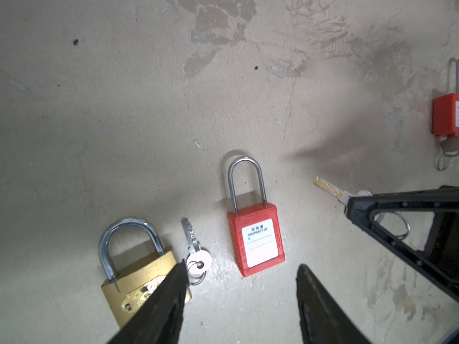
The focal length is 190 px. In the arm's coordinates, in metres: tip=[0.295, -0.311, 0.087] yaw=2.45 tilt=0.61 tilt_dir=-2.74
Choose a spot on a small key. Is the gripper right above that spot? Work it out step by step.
Small key: pixel (200, 259)
Going straight down, the gripper lands at: (213, 237)
Error right in the image ~ -0.010 m
Error up in the image ~ -0.016 m
Image right, in the arm's axes = (cos(yaw), sin(yaw)) = (cos(2.45), sin(2.45)) = (-0.770, 0.638)
Image up, in the arm's axes = (-sin(yaw), cos(yaw)) = (-0.638, -0.770)
Move = error right * image right + error up * image up = -0.010 * (-0.770, 0.638) + (-0.016) * (-0.638, -0.770) = (0.018, 0.006) m
Target = tip + move = (0.295, -0.311) + (0.018, 0.006) = (0.313, -0.305) m
Distance to move = sqrt(0.018**2 + 0.006**2) = 0.019 m
Lined up (within 0.02 m)? 0.019 < 0.02, so yes
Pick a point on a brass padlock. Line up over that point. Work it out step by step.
Brass padlock: pixel (129, 285)
Going straight down, the gripper lands at: (213, 237)
Error right in the image ~ -0.058 m
Error up in the image ~ -0.021 m
Image right, in the arm's axes = (cos(yaw), sin(yaw)) = (cos(2.45), sin(2.45)) = (-0.770, 0.638)
Image up, in the arm's axes = (-sin(yaw), cos(yaw)) = (-0.638, -0.770)
Move = error right * image right + error up * image up = -0.058 * (-0.770, 0.638) + (-0.021) * (-0.638, -0.770) = (0.058, -0.021) m
Target = tip + move = (0.295, -0.311) + (0.058, -0.021) = (0.353, -0.332) m
Distance to move = sqrt(0.058**2 + (-0.021)**2) = 0.062 m
Already lined up (within 0.02 m)? 0.062 >= 0.02, so no
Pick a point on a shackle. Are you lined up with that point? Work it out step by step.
Shackle: pixel (138, 222)
Going straight down, the gripper lands at: (213, 237)
Error right in the image ~ -0.054 m
Error up in the image ~ 0.017 m
Image right, in the arm's axes = (cos(yaw), sin(yaw)) = (cos(2.45), sin(2.45)) = (-0.770, 0.638)
Image up, in the arm's axes = (-sin(yaw), cos(yaw)) = (-0.638, -0.770)
Move = error right * image right + error up * image up = -0.054 * (-0.770, 0.638) + 0.017 * (-0.638, -0.770) = (0.031, -0.048) m
Target = tip + move = (0.295, -0.311) + (0.031, -0.048) = (0.326, -0.359) m
Distance to move = sqrt(0.031**2 + (-0.048)**2) = 0.057 m
Lined up (within 0.02 m)? 0.057 >= 0.02, so no
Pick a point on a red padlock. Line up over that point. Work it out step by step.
Red padlock: pixel (253, 222)
Going straight down, the gripper lands at: (213, 237)
Error right in the image ~ 0.028 m
Error up in the image ~ 0.013 m
Image right, in the arm's axes = (cos(yaw), sin(yaw)) = (cos(2.45), sin(2.45)) = (-0.770, 0.638)
Image up, in the arm's axes = (-sin(yaw), cos(yaw)) = (-0.638, -0.770)
Move = error right * image right + error up * image up = 0.028 * (-0.770, 0.638) + 0.013 * (-0.638, -0.770) = (-0.030, 0.008) m
Target = tip + move = (0.295, -0.311) + (-0.030, 0.008) = (0.265, -0.303) m
Distance to move = sqrt((-0.030)**2 + 0.008**2) = 0.031 m
Already lined up (within 0.02 m)? 0.031 >= 0.02, so no
